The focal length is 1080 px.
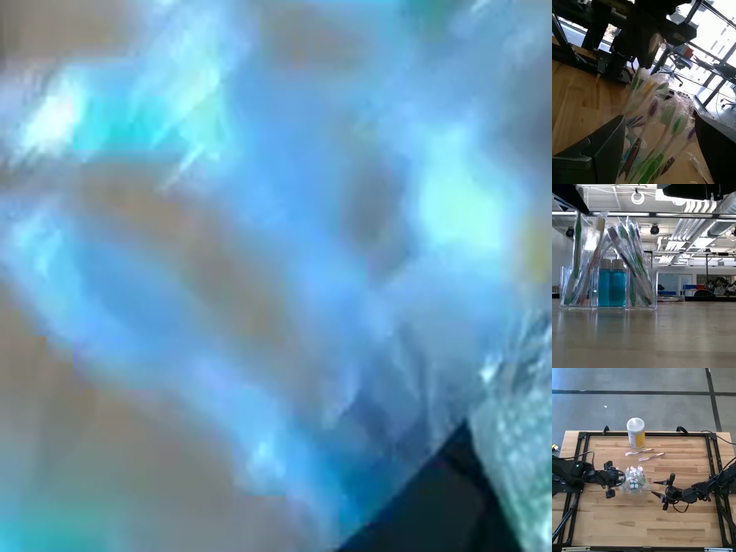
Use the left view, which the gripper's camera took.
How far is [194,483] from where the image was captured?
0.320 meters

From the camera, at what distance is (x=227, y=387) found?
32.8cm

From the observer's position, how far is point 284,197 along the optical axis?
1.140 ft

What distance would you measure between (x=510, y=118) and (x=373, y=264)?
0.215ft

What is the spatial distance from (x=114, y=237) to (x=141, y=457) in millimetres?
72

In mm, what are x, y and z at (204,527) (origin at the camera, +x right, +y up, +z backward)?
(-18, -69, -315)

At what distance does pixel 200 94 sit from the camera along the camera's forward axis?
0.370m

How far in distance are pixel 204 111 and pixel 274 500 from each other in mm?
132

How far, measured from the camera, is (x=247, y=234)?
0.346 metres

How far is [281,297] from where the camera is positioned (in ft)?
1.099

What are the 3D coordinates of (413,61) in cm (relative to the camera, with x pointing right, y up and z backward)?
(4.6, 7.1, -35.5)

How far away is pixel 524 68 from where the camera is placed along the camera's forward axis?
0.344 meters

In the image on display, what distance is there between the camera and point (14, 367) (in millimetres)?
348

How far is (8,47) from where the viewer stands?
39.7 cm

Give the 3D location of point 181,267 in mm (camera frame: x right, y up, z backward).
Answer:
(-27, 3, -347)
